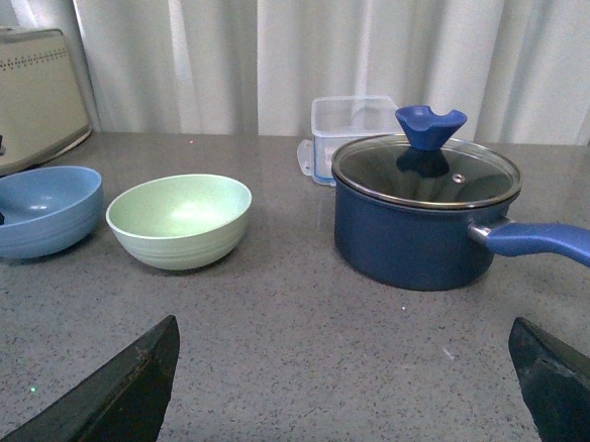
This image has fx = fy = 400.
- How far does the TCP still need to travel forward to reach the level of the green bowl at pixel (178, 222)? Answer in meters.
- 0.302 m
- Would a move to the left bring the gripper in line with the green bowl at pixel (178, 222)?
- yes
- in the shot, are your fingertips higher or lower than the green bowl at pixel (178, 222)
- lower
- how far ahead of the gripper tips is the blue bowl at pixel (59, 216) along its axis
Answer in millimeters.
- 244 mm
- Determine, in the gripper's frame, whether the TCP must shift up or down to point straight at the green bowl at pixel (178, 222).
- down
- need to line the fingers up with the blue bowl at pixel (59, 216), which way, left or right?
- left
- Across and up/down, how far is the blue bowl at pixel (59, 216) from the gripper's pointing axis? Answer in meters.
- left 0.229 m; down 0.095 m
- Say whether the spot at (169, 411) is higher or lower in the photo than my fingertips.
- lower
